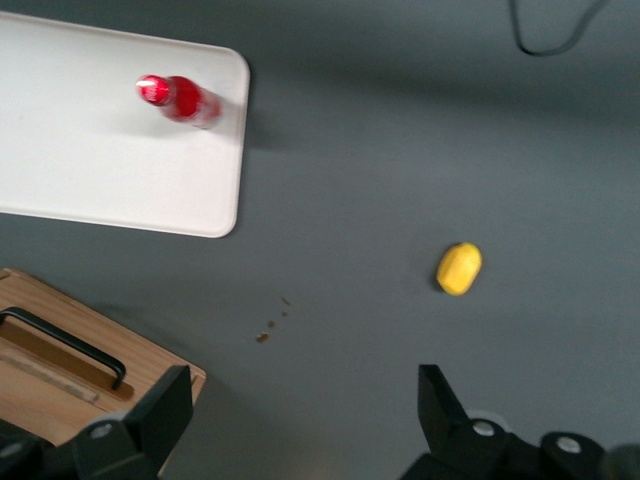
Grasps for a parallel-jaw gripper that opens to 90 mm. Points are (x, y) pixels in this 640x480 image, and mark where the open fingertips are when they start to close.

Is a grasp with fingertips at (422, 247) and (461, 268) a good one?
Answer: No

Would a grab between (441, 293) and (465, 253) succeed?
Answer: No

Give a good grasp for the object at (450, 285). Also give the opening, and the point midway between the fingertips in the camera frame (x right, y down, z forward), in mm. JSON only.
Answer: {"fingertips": [[441, 289], [473, 241]], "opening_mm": 90, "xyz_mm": [208, 41, 606]}

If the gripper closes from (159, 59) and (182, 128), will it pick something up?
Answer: Yes

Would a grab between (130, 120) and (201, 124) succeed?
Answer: No

